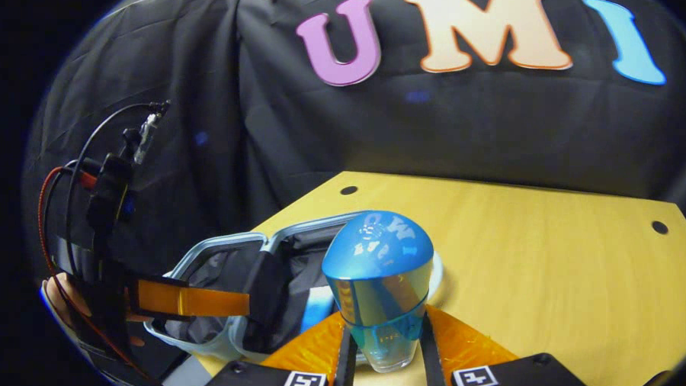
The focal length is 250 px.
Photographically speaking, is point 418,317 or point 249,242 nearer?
point 418,317

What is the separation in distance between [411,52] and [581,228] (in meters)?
0.599

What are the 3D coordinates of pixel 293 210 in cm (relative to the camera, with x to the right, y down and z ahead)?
(-15.0, 6.0, 73.0)

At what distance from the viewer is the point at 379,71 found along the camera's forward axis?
0.577 m

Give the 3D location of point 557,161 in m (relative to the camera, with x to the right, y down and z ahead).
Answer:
(0.492, -0.095, 0.403)

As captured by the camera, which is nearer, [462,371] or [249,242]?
[462,371]

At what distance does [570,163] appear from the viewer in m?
0.380

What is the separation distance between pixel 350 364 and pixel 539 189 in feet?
2.048

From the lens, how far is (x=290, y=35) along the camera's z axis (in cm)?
65.4

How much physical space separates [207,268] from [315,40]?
0.758m

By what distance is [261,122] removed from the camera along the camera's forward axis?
3.007ft

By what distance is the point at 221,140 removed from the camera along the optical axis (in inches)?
33.87

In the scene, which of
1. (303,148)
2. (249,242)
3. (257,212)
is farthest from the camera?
(257,212)

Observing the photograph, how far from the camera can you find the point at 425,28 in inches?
17.25

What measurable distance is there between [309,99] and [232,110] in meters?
0.311

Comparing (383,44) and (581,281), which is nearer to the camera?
(581,281)

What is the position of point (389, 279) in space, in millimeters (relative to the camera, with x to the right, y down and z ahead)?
(15, 32, 74)

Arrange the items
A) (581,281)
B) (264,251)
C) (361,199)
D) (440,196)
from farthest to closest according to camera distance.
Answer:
(361,199) > (440,196) > (264,251) > (581,281)

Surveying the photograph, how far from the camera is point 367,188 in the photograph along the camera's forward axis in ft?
2.434

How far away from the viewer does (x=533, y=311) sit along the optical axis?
0.214m

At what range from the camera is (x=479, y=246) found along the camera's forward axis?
376 millimetres

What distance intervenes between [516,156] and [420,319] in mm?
560

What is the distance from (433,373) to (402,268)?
0.161 ft
